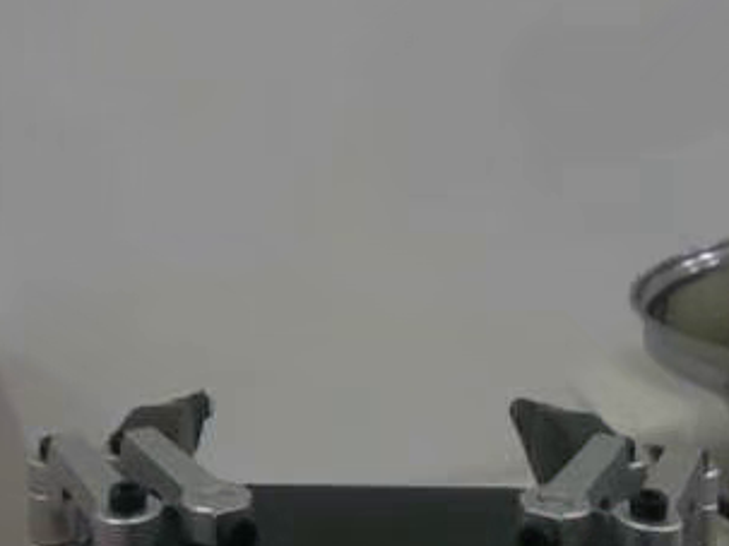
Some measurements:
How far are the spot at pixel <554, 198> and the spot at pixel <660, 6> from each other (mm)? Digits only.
174
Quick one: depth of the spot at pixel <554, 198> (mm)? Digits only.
657
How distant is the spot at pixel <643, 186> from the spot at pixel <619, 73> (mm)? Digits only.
94
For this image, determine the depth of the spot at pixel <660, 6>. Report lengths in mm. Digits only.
624
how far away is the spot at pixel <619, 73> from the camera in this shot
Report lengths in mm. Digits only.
636
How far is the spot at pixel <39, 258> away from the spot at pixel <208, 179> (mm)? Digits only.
162
